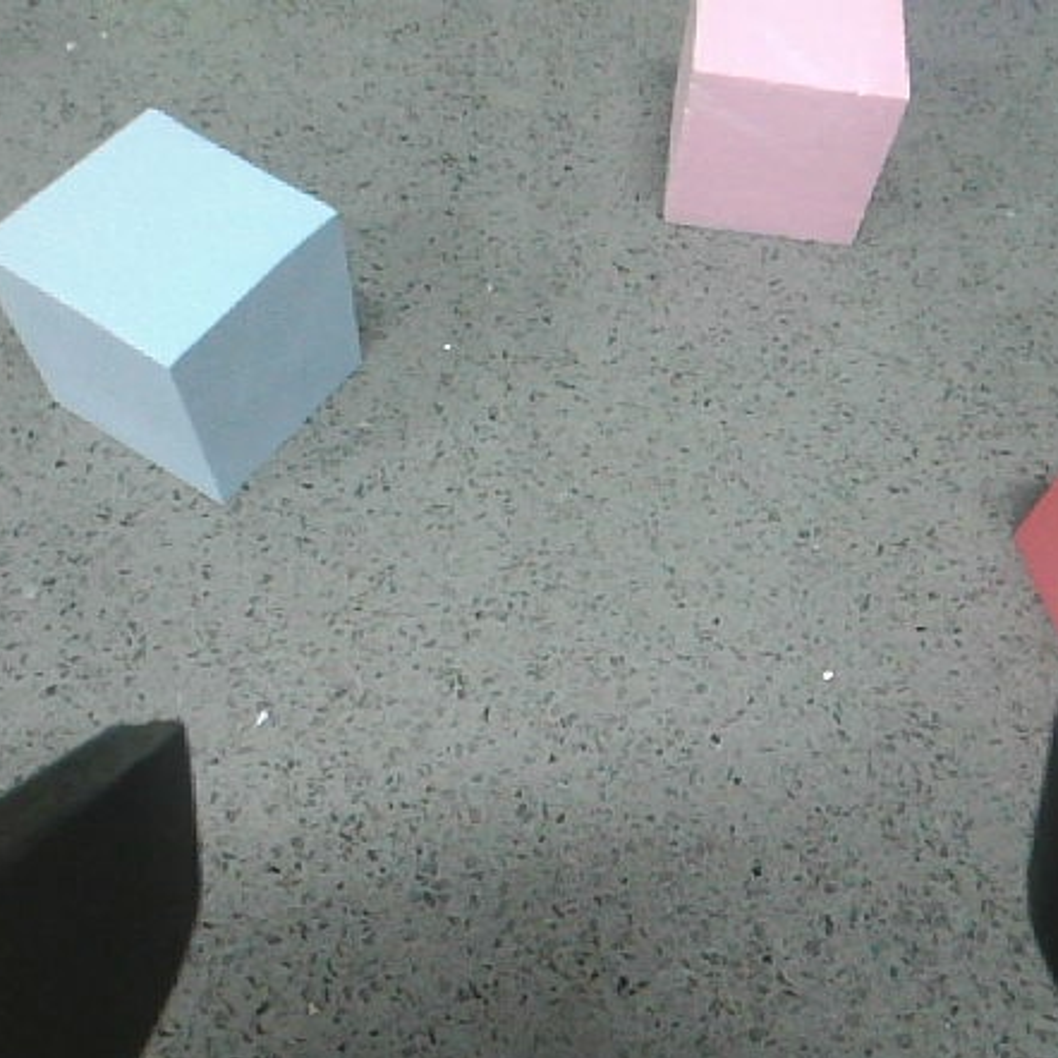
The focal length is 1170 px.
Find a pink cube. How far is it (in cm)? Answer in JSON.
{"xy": [786, 111], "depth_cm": 33.8}
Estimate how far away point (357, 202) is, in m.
0.37
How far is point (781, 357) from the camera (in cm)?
35.7
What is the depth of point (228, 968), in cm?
25.7
